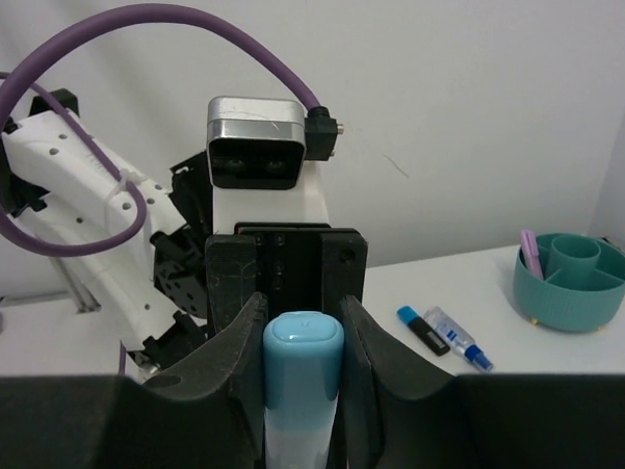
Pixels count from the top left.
**Question:** the spot at pixel (601, 224) further than 69 centimetres from cam
A: Yes
B: No
**Answer:** A

**Question:** depth of the spot at pixel (263, 423)
A: 20.6 centimetres
B: 7.1 centimetres
C: 12.1 centimetres
**Answer:** C

**Question:** Which sits further from the lens, the spot at pixel (237, 253) or the spot at pixel (342, 30)?
A: the spot at pixel (237, 253)
B: the spot at pixel (342, 30)
**Answer:** B

